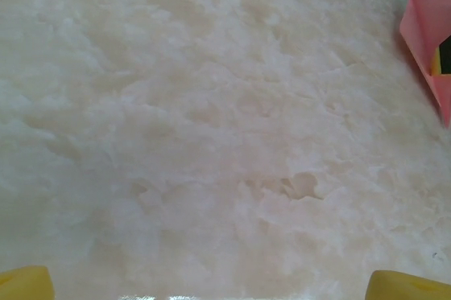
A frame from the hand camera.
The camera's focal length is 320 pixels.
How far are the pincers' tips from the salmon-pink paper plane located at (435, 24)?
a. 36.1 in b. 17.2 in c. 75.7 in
b
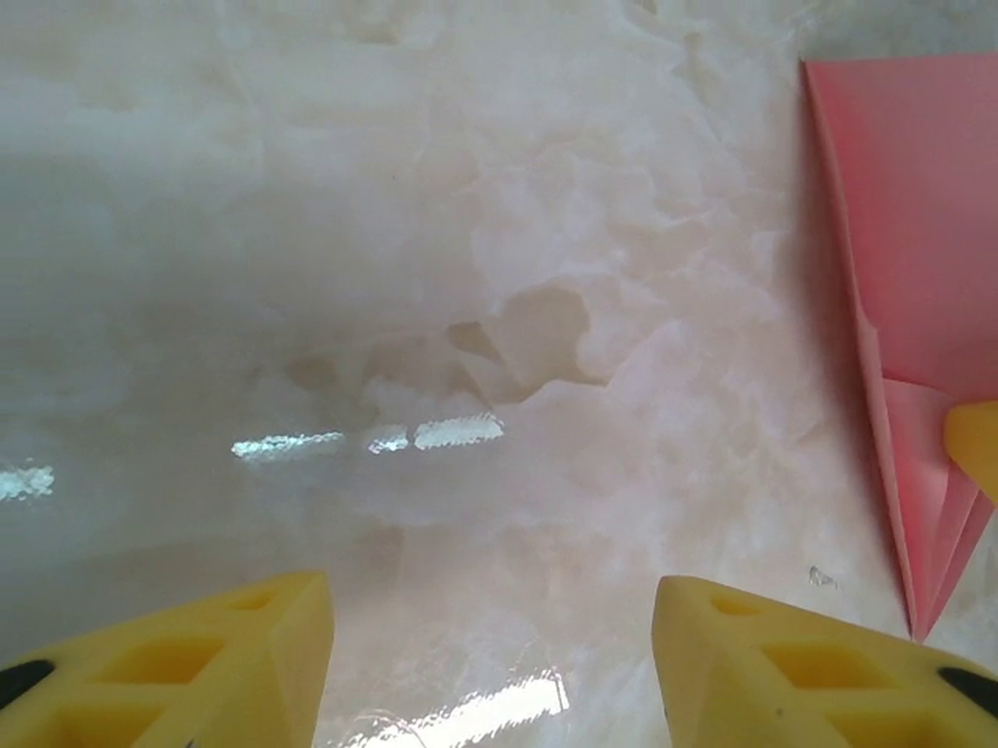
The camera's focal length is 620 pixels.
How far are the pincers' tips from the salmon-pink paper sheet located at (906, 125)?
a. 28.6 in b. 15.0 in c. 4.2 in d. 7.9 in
d
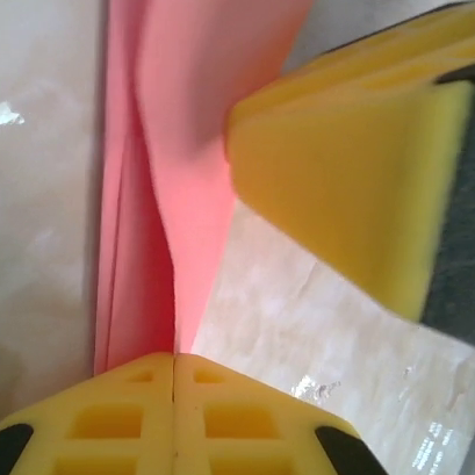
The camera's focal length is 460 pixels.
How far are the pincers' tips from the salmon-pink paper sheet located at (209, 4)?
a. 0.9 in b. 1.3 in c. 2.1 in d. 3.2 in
d
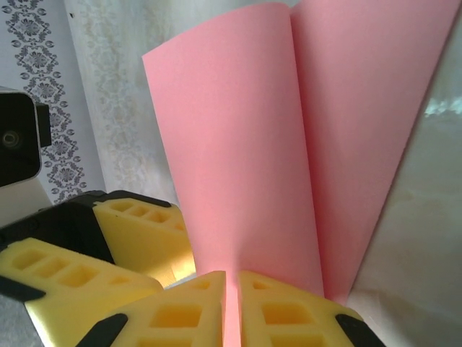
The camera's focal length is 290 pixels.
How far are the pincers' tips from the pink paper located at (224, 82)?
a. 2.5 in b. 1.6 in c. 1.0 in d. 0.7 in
a
